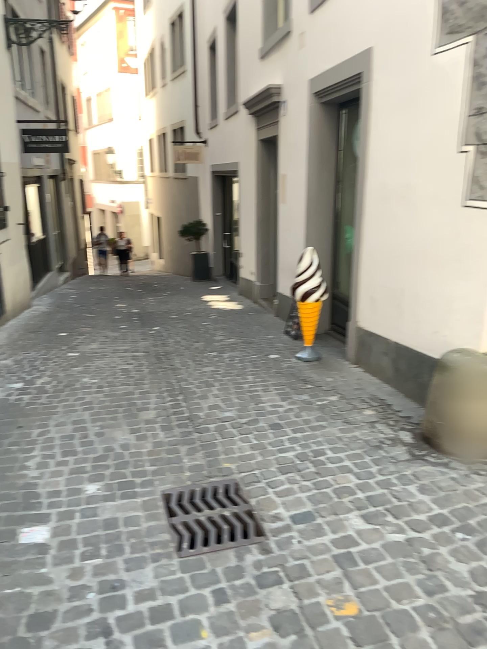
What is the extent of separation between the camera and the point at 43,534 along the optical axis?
222 centimetres

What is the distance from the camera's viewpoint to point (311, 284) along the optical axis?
468 cm

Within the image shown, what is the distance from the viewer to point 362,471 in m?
2.62

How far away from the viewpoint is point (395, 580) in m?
1.89

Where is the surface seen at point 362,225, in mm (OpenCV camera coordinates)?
(894, -734, 4090)

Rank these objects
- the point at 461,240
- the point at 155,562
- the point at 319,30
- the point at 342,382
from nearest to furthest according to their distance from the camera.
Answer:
the point at 155,562, the point at 461,240, the point at 342,382, the point at 319,30

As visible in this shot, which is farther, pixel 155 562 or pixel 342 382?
pixel 342 382

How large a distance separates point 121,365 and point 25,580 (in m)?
2.69

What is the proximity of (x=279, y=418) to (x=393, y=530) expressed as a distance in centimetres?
123

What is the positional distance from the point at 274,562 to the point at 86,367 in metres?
2.91

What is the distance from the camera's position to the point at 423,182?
318 cm

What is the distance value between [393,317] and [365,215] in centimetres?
85

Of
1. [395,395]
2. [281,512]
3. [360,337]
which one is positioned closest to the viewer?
[281,512]

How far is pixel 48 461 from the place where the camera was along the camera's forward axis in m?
2.83

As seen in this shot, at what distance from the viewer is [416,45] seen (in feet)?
10.4

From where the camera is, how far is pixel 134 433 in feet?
10.3

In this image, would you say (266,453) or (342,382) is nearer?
(266,453)

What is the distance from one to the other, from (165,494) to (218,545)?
0.46 meters

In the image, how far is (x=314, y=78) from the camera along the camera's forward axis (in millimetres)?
4879

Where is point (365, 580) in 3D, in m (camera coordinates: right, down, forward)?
(0.42, 0.91, 1.90)

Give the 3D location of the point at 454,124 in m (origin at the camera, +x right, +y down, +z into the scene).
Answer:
(1.11, -1.05, 2.85)

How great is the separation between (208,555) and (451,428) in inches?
52.2
